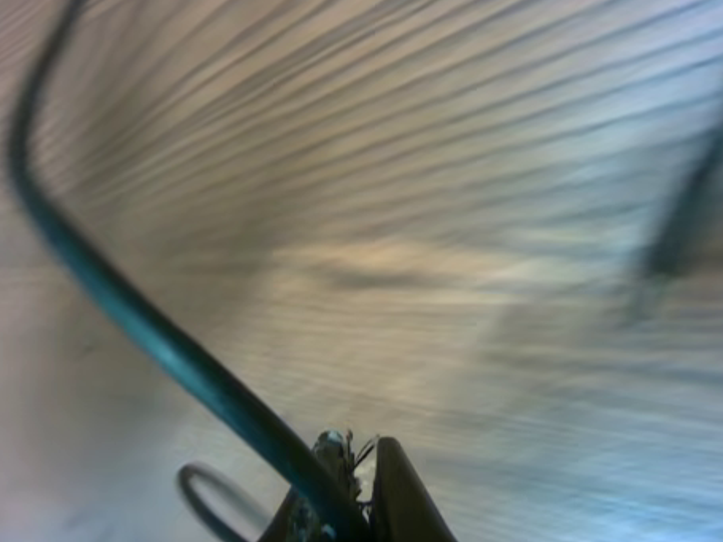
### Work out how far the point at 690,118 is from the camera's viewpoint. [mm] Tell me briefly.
The point at 690,118 lies at roughly 123 millimeters from the camera.

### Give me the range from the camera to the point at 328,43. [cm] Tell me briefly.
The point at 328,43 is at a depth of 18.0 centimeters.

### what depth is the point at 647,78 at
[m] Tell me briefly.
The camera is separated from the point at 647,78 by 0.127 meters.

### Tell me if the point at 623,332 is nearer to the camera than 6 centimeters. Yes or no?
no

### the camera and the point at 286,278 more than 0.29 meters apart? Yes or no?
no

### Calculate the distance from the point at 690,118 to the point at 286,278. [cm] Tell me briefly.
The 3D distance between the point at 690,118 and the point at 286,278 comes to 14.2 centimeters.

